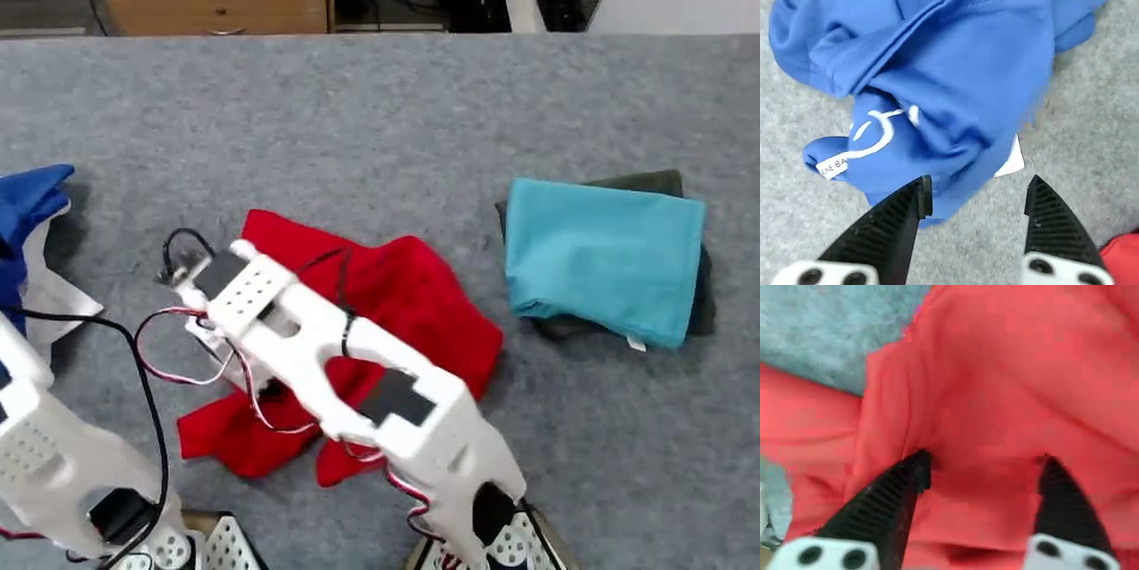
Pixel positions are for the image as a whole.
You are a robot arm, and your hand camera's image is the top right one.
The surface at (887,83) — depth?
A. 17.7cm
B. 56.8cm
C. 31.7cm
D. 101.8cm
A

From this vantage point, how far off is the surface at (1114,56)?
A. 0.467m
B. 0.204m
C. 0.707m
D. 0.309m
B

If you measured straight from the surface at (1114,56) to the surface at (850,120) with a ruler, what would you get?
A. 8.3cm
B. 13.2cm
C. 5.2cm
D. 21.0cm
D

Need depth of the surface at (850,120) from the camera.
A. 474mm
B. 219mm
B

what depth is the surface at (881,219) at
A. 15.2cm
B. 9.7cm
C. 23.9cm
B

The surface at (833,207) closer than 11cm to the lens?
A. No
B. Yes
A

